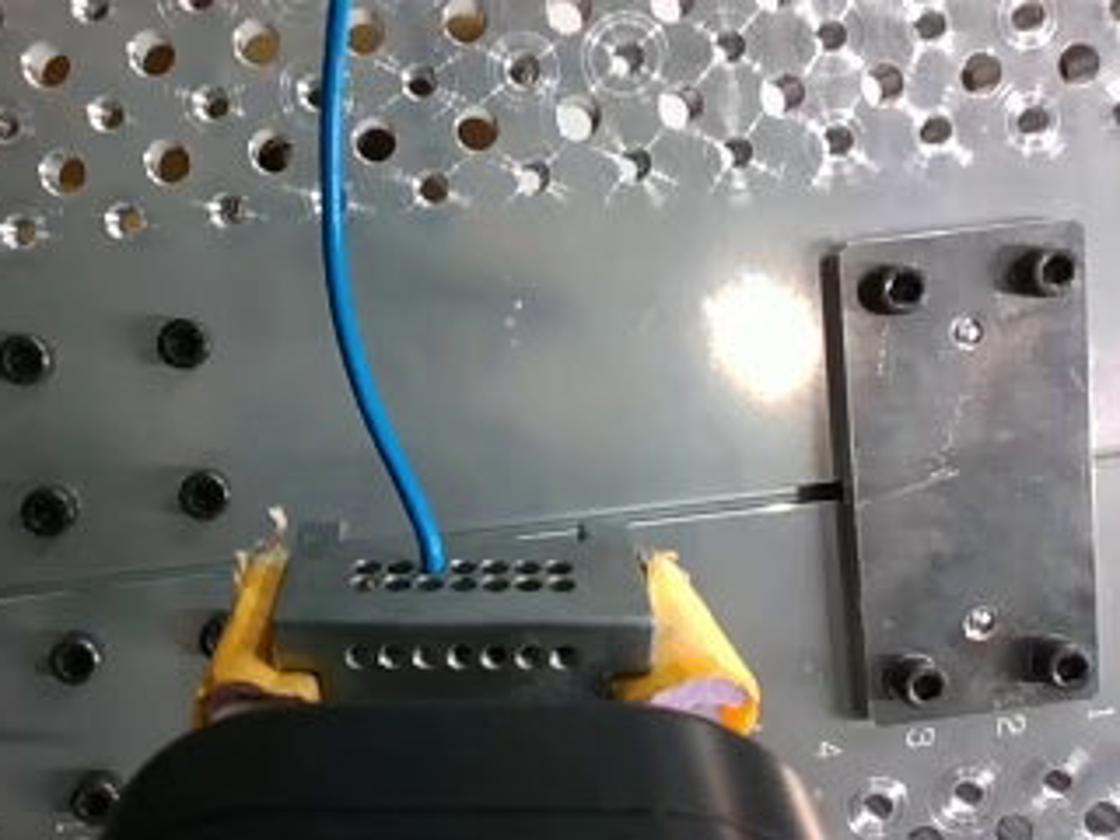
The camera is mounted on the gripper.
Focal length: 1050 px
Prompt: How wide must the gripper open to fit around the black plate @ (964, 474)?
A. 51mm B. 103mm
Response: A.

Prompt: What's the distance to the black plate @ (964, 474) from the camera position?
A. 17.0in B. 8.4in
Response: B.

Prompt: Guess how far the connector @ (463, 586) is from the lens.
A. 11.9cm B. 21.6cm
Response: A.

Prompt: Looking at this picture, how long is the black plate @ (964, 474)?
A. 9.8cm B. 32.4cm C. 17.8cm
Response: A.

